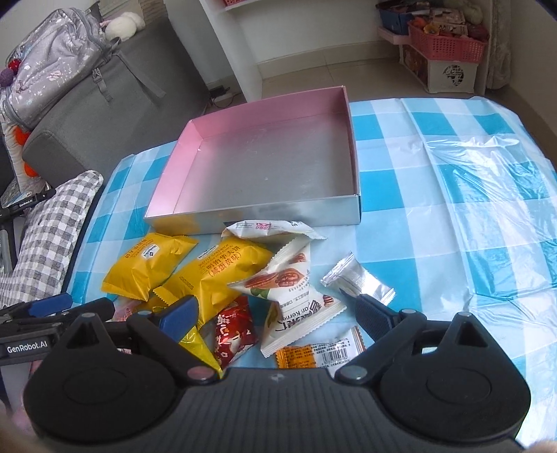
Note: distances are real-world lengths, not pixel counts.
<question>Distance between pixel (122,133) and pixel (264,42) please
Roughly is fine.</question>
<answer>835 millimetres</answer>
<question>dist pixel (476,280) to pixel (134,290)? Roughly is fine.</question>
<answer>339 millimetres</answer>
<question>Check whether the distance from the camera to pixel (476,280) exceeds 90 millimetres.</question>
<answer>yep</answer>
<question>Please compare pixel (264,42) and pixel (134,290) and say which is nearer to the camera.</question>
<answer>pixel (134,290)</answer>
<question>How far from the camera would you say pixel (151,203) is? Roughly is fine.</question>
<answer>309 millimetres</answer>
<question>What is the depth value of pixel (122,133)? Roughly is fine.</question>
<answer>564 millimetres</answer>
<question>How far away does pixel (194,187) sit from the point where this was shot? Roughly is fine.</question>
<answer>360 millimetres</answer>
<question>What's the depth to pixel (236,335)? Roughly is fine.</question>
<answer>211 millimetres</answer>
